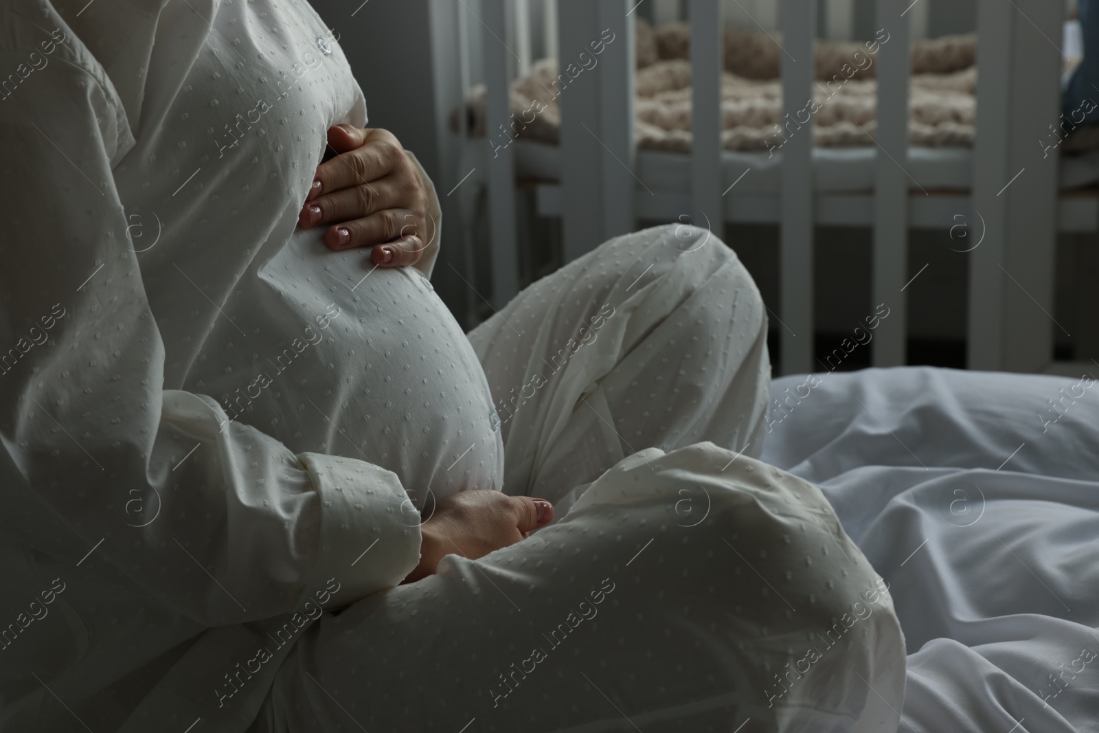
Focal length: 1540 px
In reality, the shirt cuff is eleven centimetres wide.
In camera coordinates, the shirt cuff has a depth of one hundred twenty-one centimetres.
